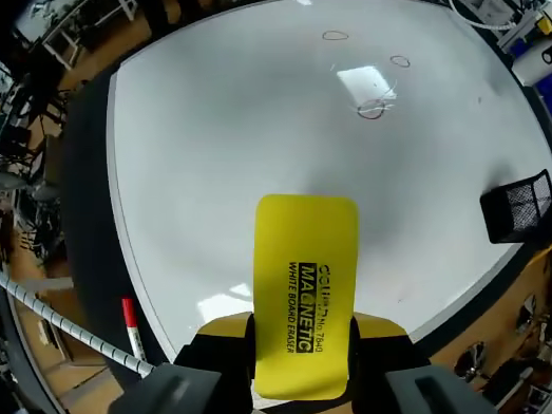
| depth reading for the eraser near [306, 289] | 8.9 centimeters |
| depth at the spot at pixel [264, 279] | 9.1 centimeters |
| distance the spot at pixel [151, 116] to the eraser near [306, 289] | 29.4 centimeters |
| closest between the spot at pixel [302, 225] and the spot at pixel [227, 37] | the spot at pixel [302, 225] |
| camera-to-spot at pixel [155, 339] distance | 21.0 centimeters |
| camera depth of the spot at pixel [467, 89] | 23.5 centimeters |
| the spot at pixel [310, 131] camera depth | 23.2 centimeters |
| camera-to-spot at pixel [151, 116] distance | 25.3 centimeters |
